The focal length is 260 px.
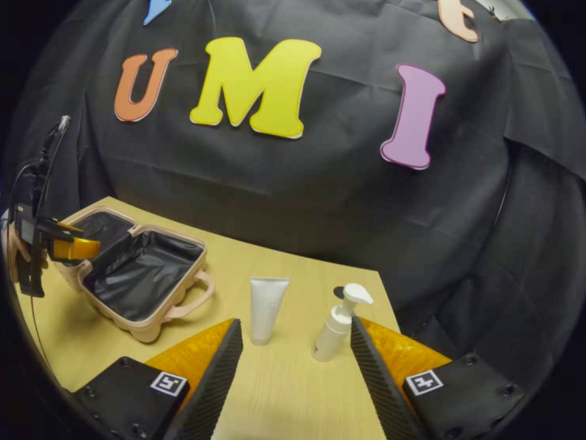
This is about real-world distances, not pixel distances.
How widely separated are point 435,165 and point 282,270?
1.936 ft

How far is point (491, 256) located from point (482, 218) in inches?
6.53

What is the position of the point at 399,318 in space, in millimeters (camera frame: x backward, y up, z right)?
(-921, -452, 437)

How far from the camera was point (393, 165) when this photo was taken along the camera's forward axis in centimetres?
70.8

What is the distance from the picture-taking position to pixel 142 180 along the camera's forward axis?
0.849 m

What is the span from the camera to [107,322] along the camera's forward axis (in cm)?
38.7

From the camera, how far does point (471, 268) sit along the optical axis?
2.676 ft

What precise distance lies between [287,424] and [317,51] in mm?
982

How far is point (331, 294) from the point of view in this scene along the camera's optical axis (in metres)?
0.659

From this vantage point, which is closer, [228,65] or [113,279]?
[113,279]

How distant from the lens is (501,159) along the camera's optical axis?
2.183ft

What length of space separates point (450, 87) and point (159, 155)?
0.996m

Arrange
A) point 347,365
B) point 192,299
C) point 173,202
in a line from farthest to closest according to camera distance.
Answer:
1. point 173,202
2. point 192,299
3. point 347,365

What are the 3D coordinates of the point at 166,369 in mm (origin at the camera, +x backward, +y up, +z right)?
(-82, -71, -54)

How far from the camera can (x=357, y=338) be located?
0.126 metres

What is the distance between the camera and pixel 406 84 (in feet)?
2.000

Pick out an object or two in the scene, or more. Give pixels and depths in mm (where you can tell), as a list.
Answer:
- white tube (267, 307): 401 mm
- wooden table (298, 412): 307 mm
- white pump bottle (337, 326): 397 mm
- suitcase (140, 320)

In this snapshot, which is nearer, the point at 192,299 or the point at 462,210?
the point at 192,299
